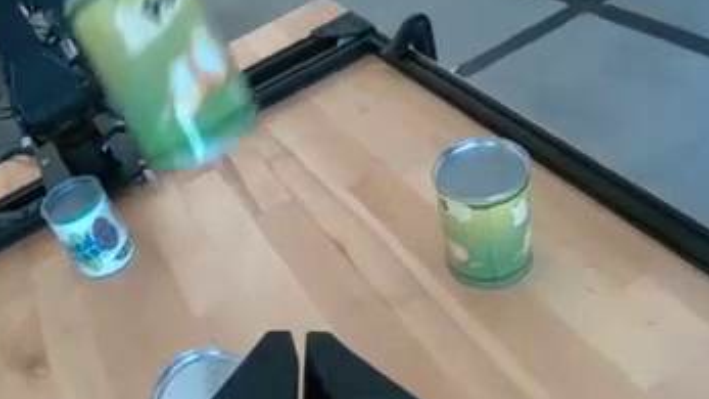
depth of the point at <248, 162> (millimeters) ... 729
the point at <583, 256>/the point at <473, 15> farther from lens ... point at <473, 15>
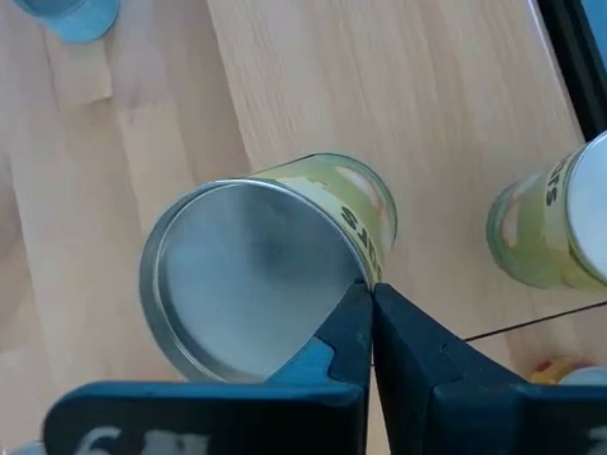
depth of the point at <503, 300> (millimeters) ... 235
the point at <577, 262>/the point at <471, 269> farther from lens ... point at <471, 269>
